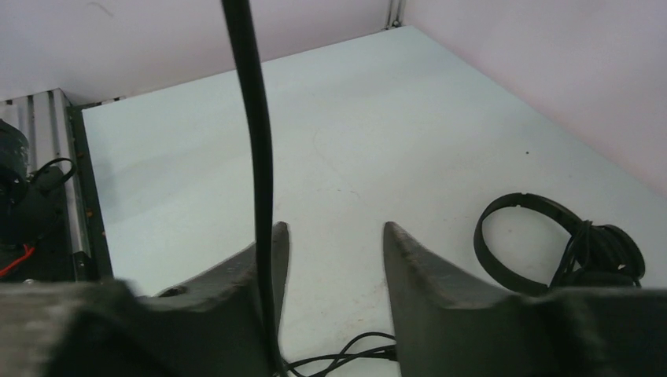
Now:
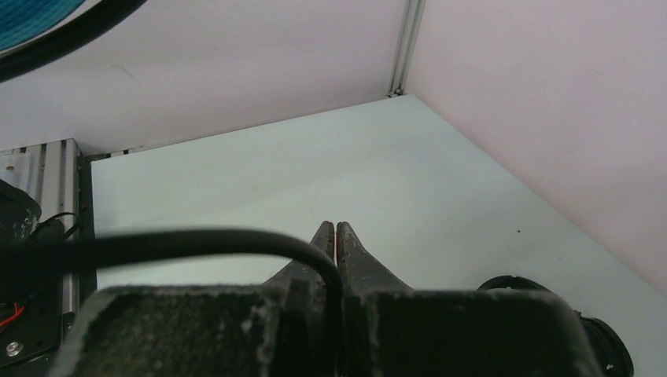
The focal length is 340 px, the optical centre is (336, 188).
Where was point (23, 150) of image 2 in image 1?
[9, 102]
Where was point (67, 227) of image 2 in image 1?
[65, 171]
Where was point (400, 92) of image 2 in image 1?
[398, 24]
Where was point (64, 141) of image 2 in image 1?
[50, 92]
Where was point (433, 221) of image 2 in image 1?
[439, 147]
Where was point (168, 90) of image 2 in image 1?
[153, 30]
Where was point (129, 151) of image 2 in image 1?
[120, 99]
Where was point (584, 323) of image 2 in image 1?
[596, 230]
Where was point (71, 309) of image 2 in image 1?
[81, 249]
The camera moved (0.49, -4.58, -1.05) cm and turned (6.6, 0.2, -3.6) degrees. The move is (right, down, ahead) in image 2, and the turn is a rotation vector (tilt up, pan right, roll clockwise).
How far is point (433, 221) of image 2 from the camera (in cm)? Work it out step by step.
Same point in image 1: (439, 147)
Lens distortion: small
With the camera's turn undone = (439, 147) rotated by (-6.6, -0.2, 3.6) degrees = (438, 193)
Parallax in y = 193 - 221 = -28 px
Pixels from centre = 193 - 188 = 5 px
Depth = (focal length * move down - pixels from centre * move ahead) / parallax = (340 * (-4.58) - 5 * (-1.05)) / (-28) = (-1557.2 - (-5.25)) / (-28) = -1551.95 / (-28) = 55.4 cm
